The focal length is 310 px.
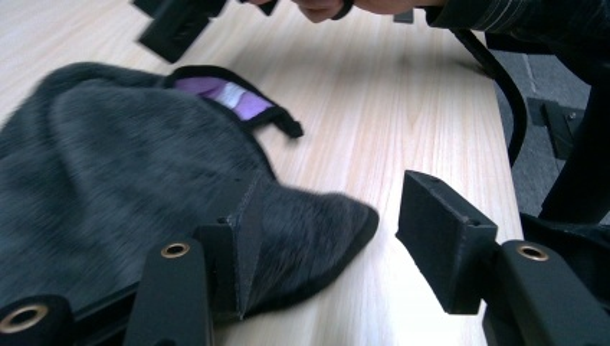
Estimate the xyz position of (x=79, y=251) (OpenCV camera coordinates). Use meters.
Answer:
(-0.113, 0.040, 0.155)

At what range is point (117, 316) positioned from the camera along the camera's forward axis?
63mm

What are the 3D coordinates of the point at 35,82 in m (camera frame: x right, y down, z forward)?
(-0.234, -0.078, 0.269)

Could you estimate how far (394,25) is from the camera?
0.33m

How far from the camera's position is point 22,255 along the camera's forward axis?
0.505ft

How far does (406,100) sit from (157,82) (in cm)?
19.5

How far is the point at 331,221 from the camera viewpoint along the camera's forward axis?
16.9 cm

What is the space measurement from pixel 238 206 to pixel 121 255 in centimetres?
10.3

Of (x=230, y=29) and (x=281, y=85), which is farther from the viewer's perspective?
(x=230, y=29)

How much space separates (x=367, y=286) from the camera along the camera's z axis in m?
0.16

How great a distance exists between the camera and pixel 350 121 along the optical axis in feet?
0.77

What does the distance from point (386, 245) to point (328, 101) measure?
0.419 feet

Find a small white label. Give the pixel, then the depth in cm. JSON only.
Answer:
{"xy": [230, 92], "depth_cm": 24.6}

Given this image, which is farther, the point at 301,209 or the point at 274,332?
the point at 301,209

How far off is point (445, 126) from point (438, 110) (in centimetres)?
1.8

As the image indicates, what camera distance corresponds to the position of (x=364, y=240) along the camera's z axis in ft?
0.56

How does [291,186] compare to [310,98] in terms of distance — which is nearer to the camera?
[291,186]

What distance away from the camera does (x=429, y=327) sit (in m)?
0.15
